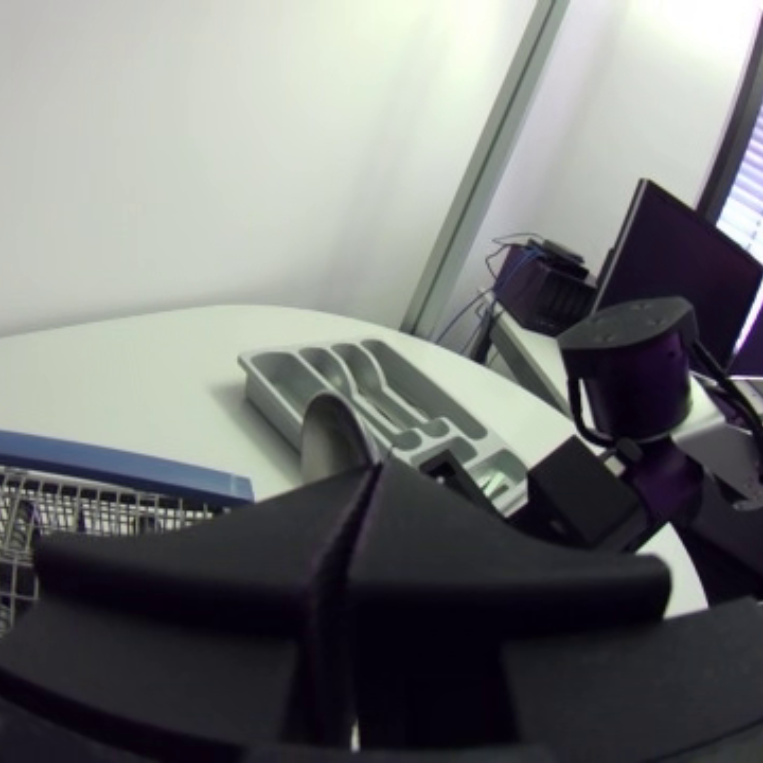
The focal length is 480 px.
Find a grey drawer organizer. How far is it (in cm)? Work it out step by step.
Location: (420, 424)
Opposite edges: (240, 363), (505, 445)
Size in pixels = sqrt((505 - 240)^2 + (445 - 363)^2) = 277 px
Actual size: about 38.7 cm
Depth = focal length * actual size / size in pixels = 480 * 38.7 / 277 = 67.1 cm
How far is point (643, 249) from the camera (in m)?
1.15
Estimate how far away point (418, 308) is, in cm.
104.7
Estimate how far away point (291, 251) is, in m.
0.95
